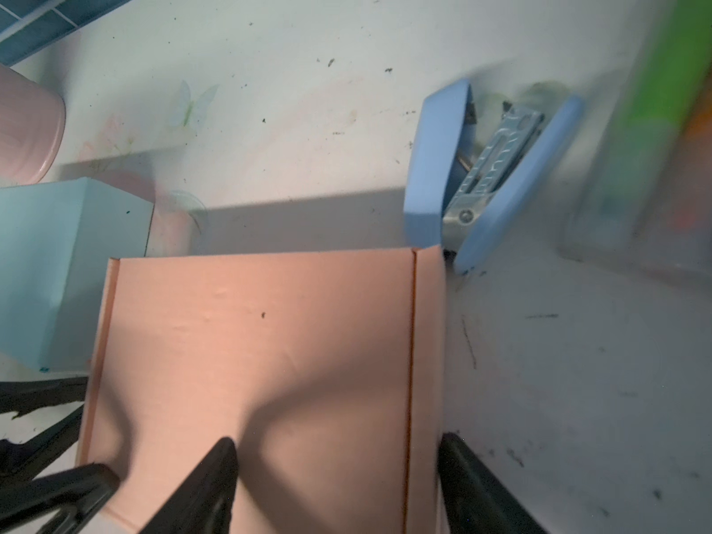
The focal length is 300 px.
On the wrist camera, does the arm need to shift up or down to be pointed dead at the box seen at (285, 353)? up
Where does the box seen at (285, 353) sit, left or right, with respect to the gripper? left
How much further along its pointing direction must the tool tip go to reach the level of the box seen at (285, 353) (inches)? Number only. 0.6
